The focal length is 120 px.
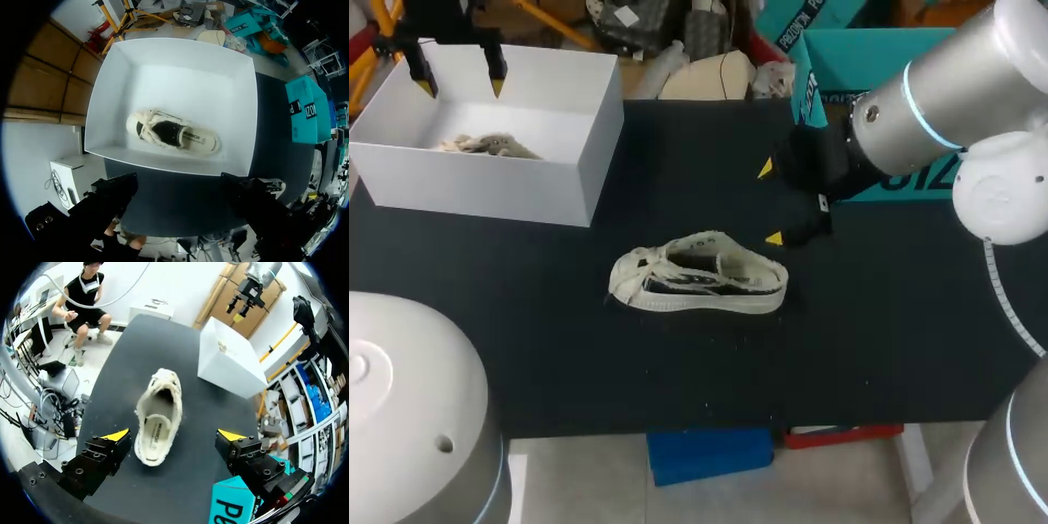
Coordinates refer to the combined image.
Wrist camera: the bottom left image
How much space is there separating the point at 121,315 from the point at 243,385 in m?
1.697

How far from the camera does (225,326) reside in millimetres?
561

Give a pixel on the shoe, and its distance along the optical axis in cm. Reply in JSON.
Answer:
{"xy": [159, 384], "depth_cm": 26.5}

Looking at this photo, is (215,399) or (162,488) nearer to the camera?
(162,488)

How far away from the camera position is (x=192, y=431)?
32.5 centimetres

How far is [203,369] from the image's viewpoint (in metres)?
0.410

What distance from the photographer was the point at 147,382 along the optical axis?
35.2cm

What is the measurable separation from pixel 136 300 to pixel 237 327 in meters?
1.371

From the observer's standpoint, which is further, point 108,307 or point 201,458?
point 108,307

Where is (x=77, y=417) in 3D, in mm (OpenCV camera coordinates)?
(-793, 210, 681)

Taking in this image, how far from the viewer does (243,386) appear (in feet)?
1.389

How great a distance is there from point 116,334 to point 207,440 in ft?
5.650

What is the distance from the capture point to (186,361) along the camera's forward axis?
1.525 feet

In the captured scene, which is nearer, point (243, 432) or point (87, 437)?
point (87, 437)

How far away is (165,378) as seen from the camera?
0.289 metres

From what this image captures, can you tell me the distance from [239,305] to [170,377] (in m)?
1.427

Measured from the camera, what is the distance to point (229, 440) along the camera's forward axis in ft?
0.246

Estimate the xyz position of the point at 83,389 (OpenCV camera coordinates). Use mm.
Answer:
(-837, -20, 832)
